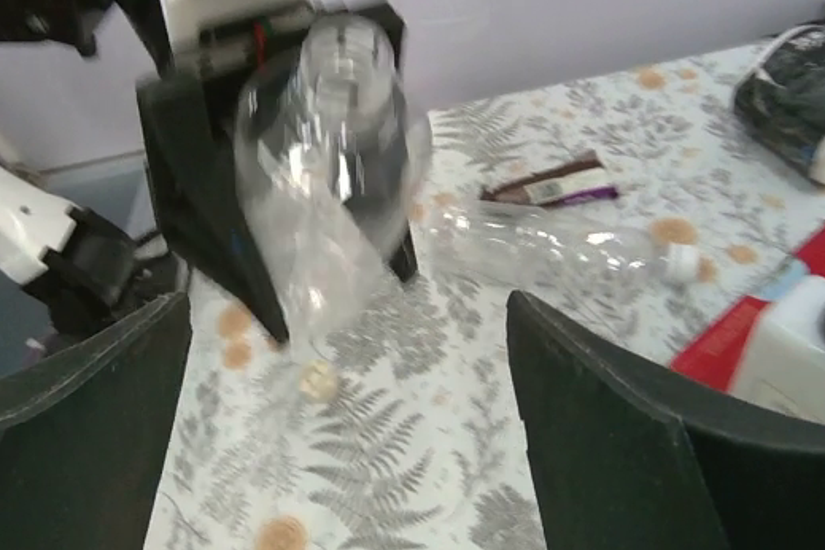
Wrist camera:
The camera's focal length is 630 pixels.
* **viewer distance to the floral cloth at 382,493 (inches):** 18.0
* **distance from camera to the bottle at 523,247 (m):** 0.574
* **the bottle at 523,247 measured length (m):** 0.230
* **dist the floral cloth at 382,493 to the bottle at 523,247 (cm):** 25.2
